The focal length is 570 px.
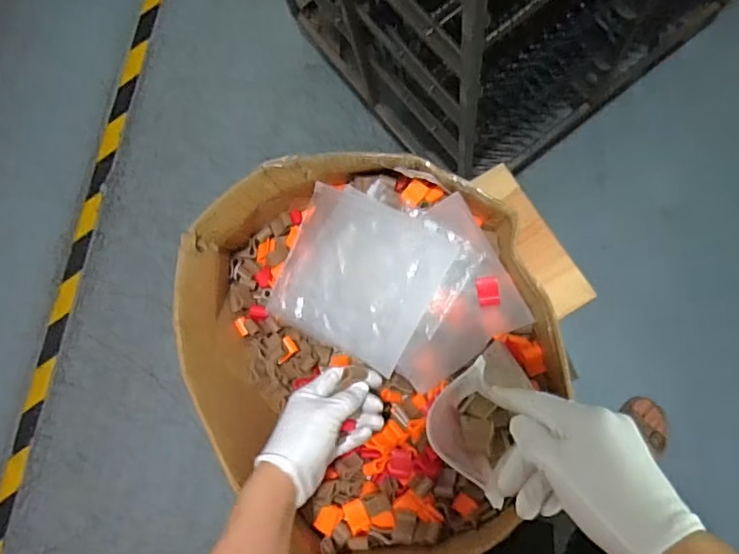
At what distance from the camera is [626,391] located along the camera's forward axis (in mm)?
1302

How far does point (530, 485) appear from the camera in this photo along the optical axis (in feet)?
1.270

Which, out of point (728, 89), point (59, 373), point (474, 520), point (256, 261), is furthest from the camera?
point (59, 373)

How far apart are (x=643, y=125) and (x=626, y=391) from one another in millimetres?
601

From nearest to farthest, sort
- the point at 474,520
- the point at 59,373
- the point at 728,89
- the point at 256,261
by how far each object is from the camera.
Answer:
the point at 474,520, the point at 256,261, the point at 728,89, the point at 59,373

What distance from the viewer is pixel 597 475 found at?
337mm

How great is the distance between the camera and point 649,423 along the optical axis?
1.170m

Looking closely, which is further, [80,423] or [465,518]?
[80,423]

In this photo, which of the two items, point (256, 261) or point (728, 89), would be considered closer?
point (256, 261)

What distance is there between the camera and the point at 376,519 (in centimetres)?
56.0

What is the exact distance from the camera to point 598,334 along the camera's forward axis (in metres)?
1.336

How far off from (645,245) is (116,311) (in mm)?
1268

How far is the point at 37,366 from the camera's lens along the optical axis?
1.395m

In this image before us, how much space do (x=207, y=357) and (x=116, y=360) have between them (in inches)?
36.20

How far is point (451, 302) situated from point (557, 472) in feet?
0.727

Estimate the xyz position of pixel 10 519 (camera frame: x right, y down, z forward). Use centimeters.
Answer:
(-83.7, 56.6, 132.6)

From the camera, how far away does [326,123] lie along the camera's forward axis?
4.745ft

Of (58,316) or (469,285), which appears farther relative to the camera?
(58,316)

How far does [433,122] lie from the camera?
1106mm

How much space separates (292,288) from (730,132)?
1.116m

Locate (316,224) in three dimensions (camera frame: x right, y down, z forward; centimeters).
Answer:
(-5.7, -5.7, 61.0)

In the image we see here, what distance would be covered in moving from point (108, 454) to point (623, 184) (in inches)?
53.56

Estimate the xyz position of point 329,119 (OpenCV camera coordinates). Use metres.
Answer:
(-0.100, -0.400, 1.446)
